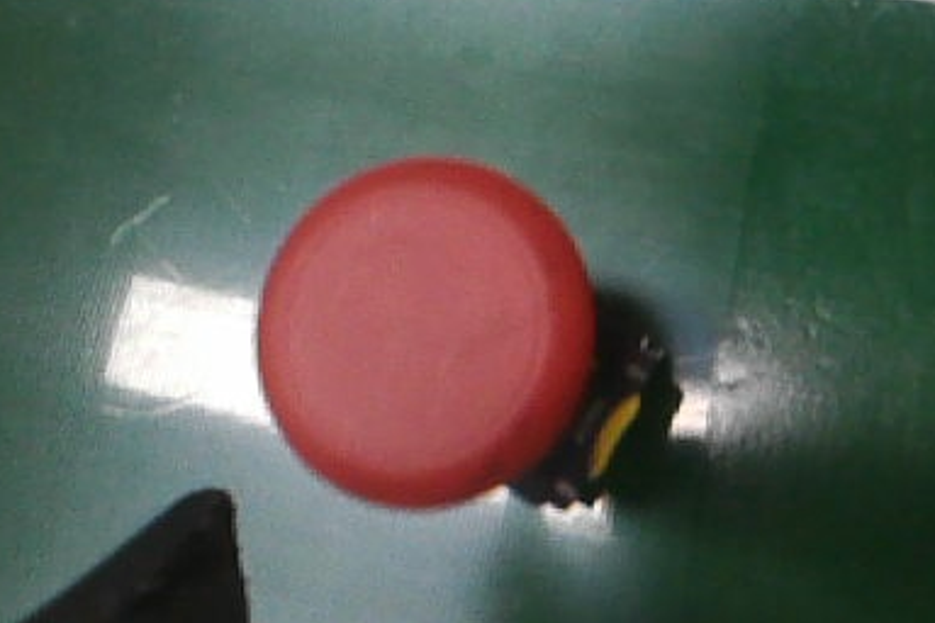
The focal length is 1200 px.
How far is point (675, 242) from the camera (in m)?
0.20
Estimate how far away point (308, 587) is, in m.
0.20
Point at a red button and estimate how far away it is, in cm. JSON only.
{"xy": [424, 300], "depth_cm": 13.2}
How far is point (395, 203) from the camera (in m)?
0.13
